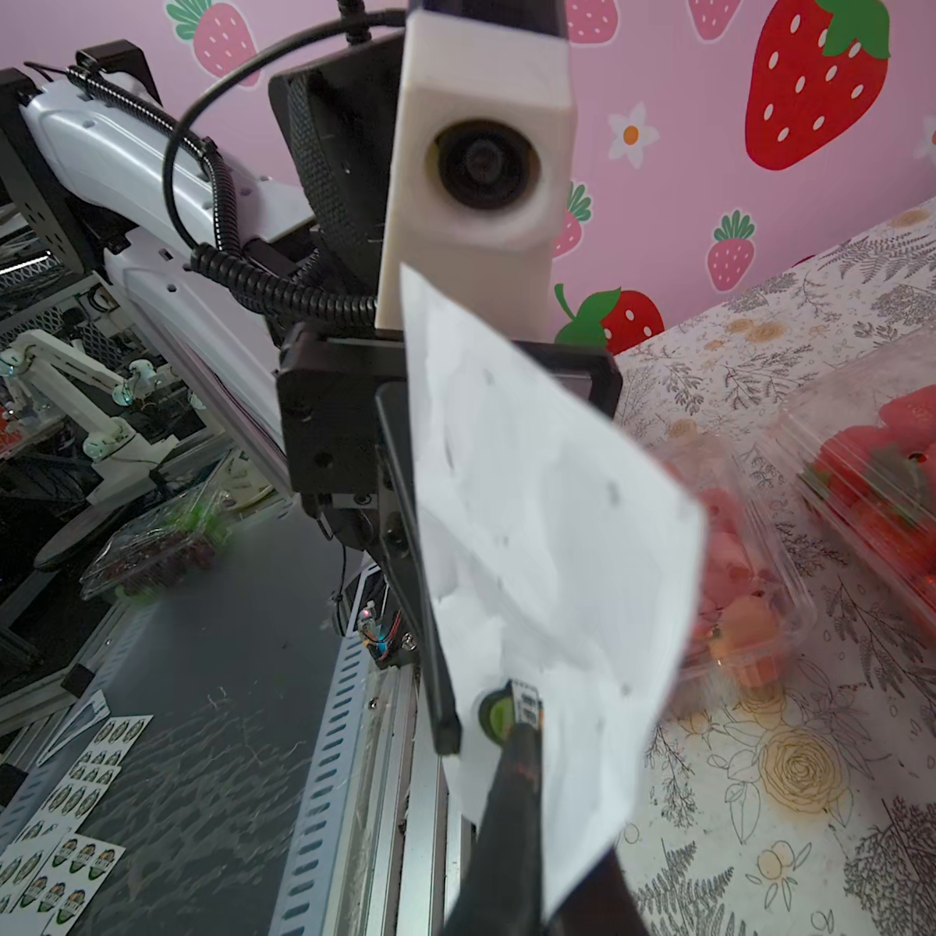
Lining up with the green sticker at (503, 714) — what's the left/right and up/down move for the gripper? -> 0.006 m to the left, 0.014 m up
